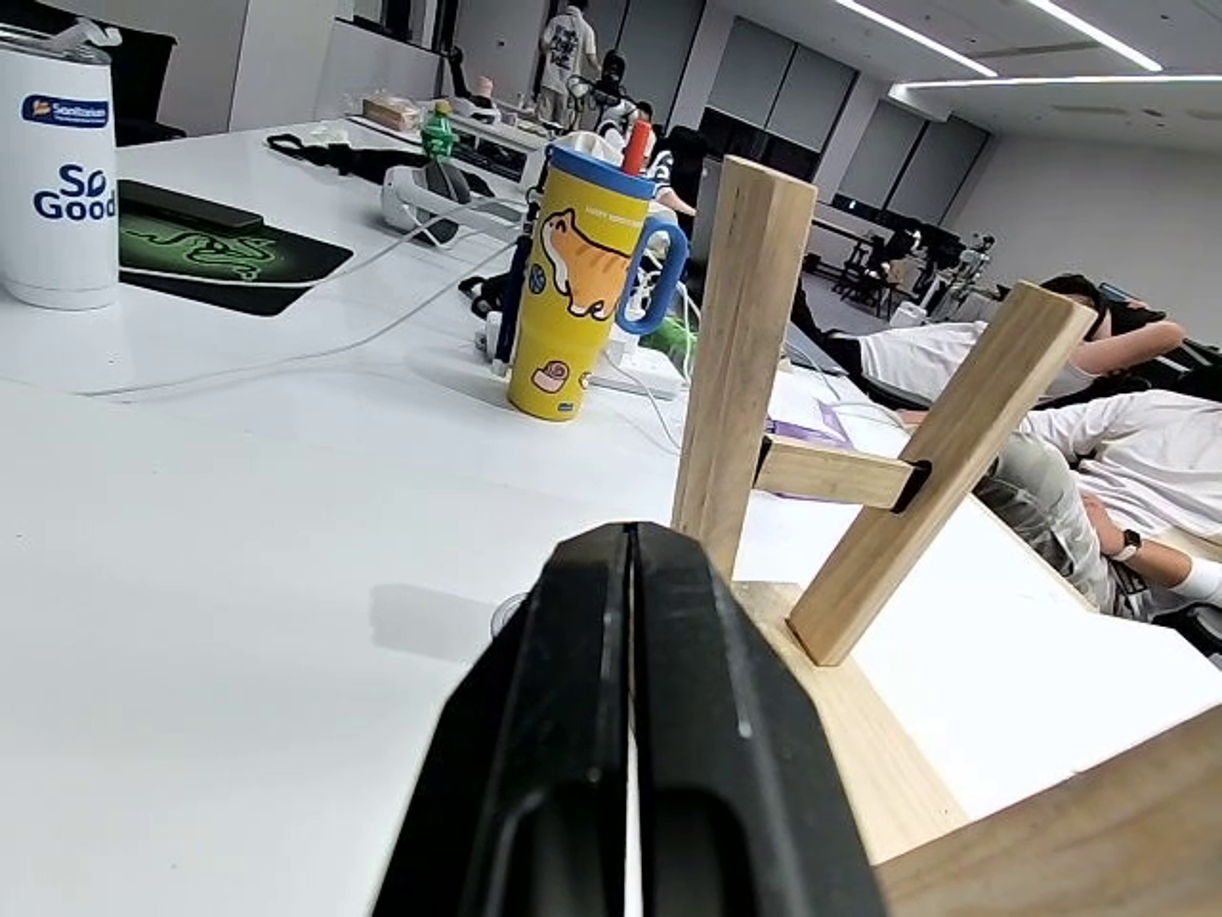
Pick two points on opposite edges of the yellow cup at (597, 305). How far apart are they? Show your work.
Real size ≈ 19.7 cm
Endpoints: (577, 411), (623, 175)
Size in pixels = √((623 - 577)² + (411 - 175)²) = 240 px
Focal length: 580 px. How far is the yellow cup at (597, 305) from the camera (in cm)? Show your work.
Depth = focal length × real size / size in pixels = 580 × 19.7 / 240 = 47.6 cm
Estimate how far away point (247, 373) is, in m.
0.43
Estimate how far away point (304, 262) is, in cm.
64.6
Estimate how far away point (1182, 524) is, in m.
1.04
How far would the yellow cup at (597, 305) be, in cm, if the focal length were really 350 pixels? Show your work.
Depth = focal length × real size / size in pixels = 350 × 19.7 / 240 = 28.7 cm
